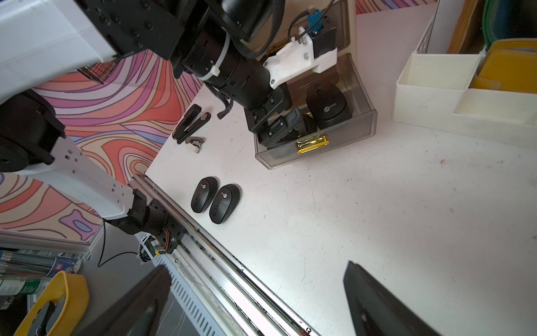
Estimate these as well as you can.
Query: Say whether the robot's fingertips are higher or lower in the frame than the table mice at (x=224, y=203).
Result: Lower.
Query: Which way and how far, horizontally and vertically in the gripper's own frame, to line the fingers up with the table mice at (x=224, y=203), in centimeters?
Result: Left 8.7 cm, then down 18.7 cm.
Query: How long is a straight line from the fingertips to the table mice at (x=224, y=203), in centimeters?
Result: 36.8 cm.
